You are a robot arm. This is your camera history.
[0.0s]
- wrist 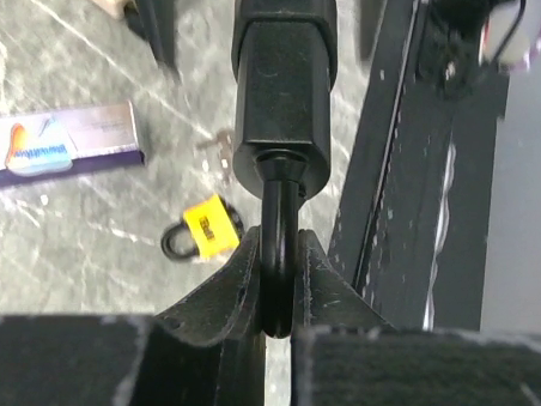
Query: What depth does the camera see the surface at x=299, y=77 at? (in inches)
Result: 4.2
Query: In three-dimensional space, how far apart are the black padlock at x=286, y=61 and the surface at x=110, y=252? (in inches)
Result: 13.7
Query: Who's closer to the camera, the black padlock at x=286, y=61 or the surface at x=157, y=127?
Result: black padlock at x=286, y=61
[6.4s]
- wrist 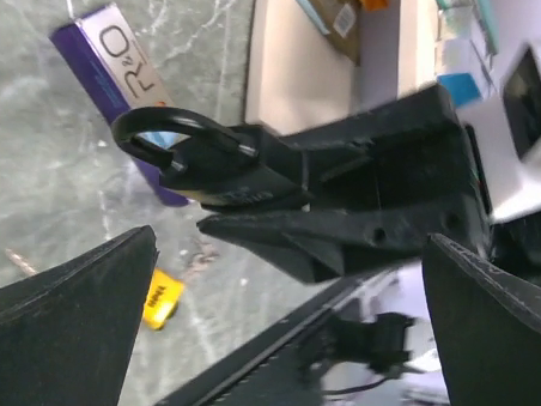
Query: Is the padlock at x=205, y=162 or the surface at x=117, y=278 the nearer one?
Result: surface at x=117, y=278
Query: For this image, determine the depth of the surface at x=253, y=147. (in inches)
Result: 7.1
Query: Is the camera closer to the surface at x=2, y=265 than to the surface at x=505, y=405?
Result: No.
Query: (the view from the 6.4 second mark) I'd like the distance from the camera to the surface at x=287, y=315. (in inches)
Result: 25.9
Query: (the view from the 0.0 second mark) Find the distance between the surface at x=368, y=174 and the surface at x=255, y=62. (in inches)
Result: 14.9
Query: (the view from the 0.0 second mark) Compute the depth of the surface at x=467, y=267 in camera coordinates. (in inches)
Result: 17.6
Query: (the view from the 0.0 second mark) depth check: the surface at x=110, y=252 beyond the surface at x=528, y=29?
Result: No.
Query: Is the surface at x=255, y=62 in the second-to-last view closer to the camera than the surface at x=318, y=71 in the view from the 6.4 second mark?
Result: Yes.
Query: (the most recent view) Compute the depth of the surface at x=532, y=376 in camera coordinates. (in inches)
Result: 2.9
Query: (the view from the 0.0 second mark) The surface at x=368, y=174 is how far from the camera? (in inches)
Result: 18.6
